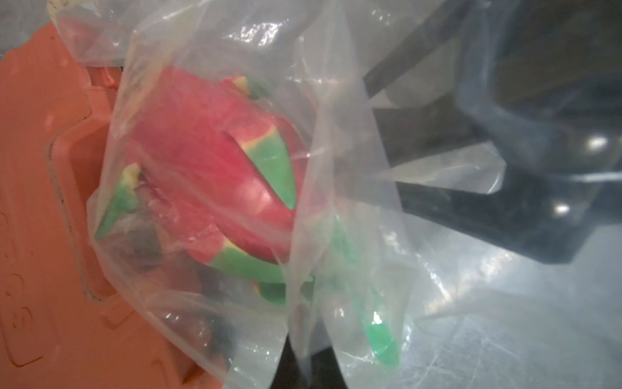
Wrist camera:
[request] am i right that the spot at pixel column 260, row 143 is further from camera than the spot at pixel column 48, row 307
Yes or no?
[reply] No
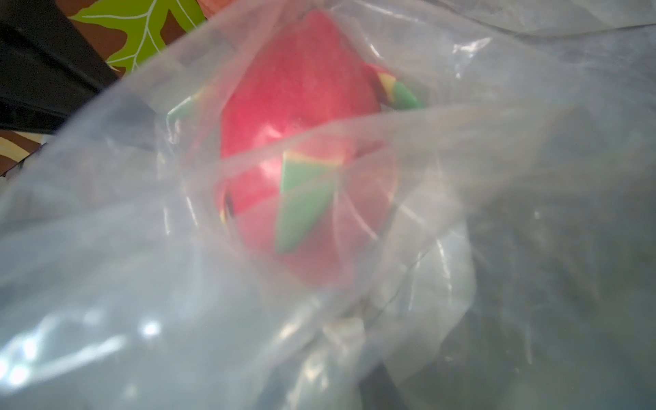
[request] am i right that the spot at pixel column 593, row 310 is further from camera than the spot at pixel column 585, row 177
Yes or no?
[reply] No
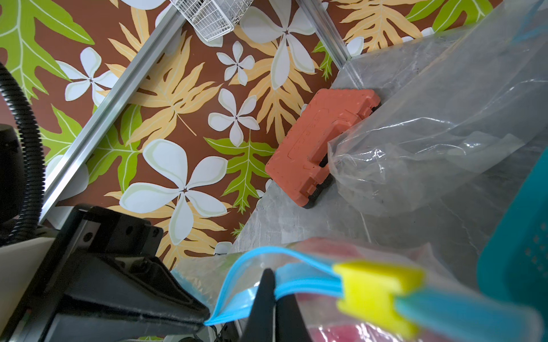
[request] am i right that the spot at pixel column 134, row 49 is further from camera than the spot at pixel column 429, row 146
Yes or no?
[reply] Yes
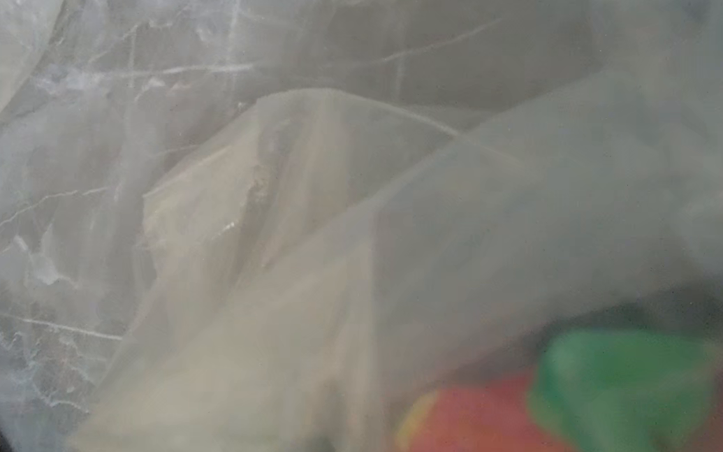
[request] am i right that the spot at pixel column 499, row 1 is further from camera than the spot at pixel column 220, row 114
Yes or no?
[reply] No
